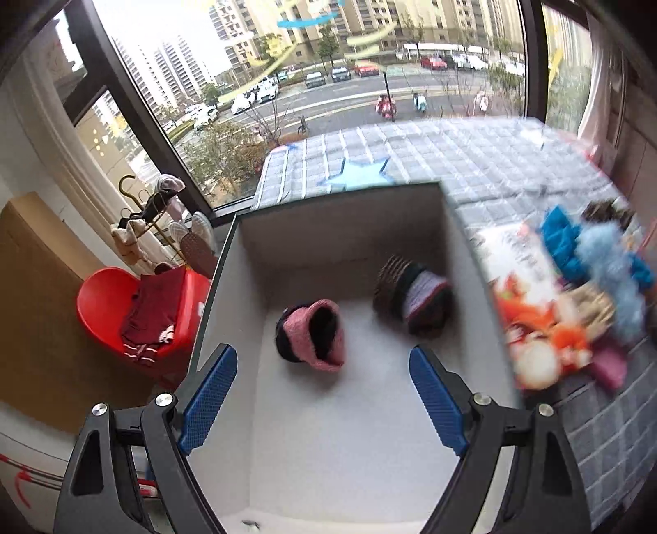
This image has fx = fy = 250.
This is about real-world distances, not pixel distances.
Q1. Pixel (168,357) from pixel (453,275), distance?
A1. Around 29.6 inches.

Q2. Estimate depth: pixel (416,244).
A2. Around 9.7 inches.

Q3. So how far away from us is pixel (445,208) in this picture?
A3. Around 7.8 inches.

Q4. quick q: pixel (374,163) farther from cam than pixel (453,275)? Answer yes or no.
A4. Yes.

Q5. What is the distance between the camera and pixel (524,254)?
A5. Around 6.4 inches.

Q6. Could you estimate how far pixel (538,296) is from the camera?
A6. Around 5.4 inches.

